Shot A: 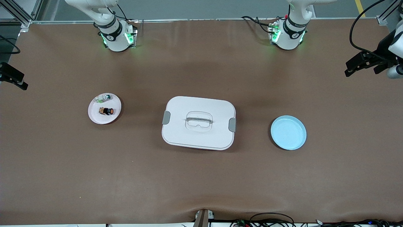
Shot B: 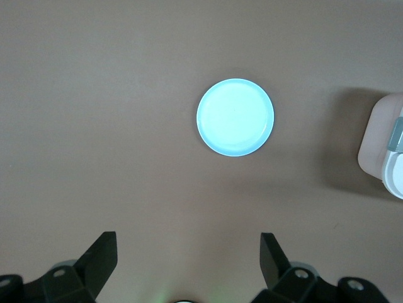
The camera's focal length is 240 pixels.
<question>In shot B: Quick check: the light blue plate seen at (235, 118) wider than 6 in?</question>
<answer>Yes.</answer>
